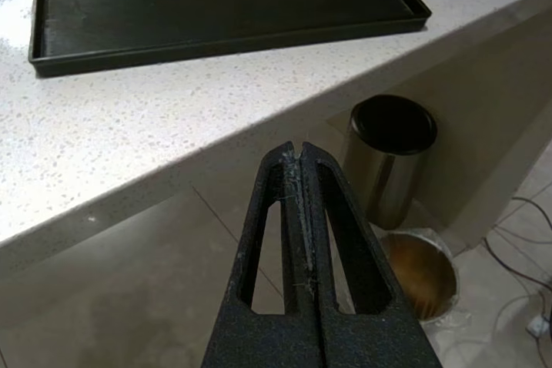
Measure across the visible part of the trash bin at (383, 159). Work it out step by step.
Real size ≈ 19.1 cm
Edges: (344, 144), (419, 173)
Apparent size = √((419 − 344)² + (173 − 144)²) = 80 px
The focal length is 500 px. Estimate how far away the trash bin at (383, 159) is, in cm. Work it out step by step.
Depth = focal length × real size / apparent size = 500 × 19.1 / 80 = 119.4 cm
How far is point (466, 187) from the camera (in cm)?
126.2
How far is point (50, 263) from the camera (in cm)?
126.2
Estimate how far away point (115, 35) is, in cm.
44.2
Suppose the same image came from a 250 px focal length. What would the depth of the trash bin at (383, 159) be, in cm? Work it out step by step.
Depth = focal length × real size / apparent size = 250 × 19.1 / 80 = 59.7 cm
